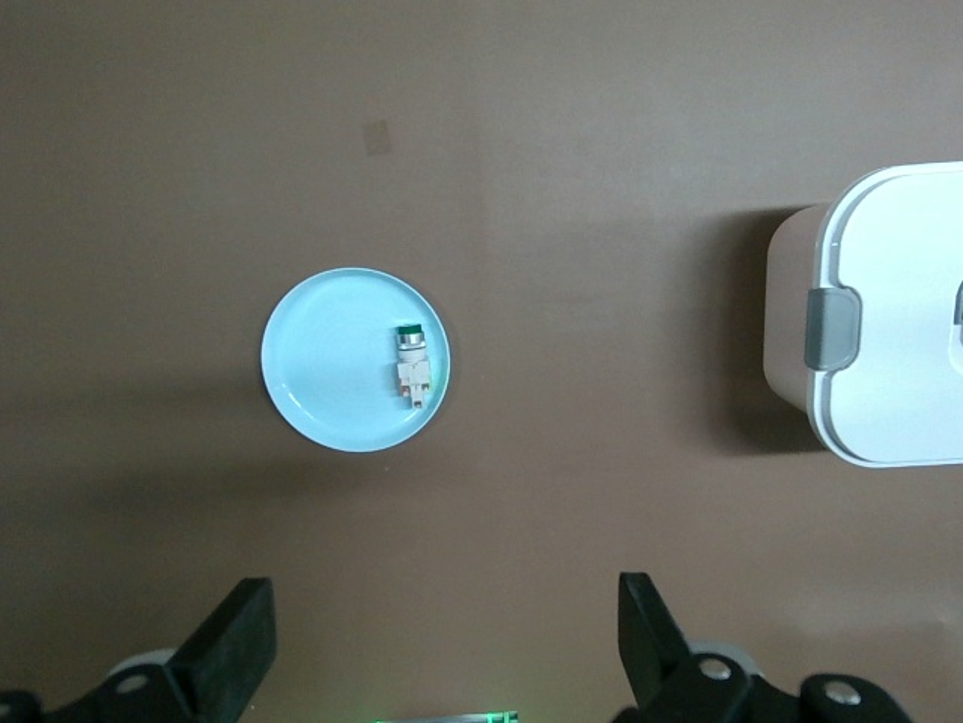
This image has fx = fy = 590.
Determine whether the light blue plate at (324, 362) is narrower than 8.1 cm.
no
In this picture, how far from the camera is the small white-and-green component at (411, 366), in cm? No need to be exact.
approx. 56 cm
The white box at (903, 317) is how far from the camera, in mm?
approx. 448 mm
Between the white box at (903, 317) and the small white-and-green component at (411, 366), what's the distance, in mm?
approx. 412 mm
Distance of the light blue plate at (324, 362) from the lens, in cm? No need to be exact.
approx. 59 cm
